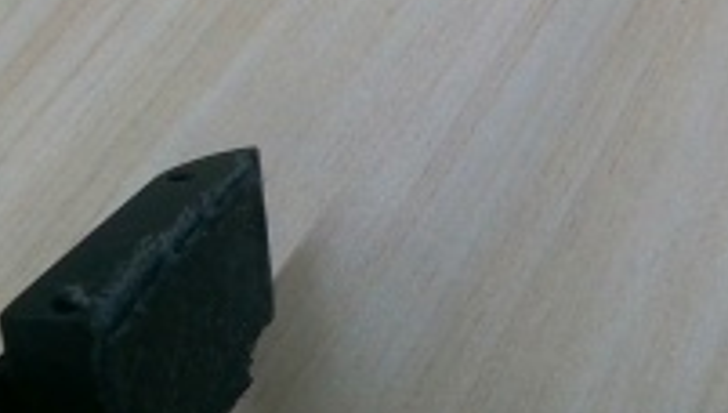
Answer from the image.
Now determine: the point at <240, 175> or the point at <421, 255>, which is farther from the camera? Answer: The point at <421, 255>.
The point at <211, 48> is further than the point at <371, 335> by how much? Answer: 22 millimeters.
What's the depth to the point at <577, 288>? Answer: 103 millimeters.
The point at <595, 403> — depth? Answer: 97 millimeters.
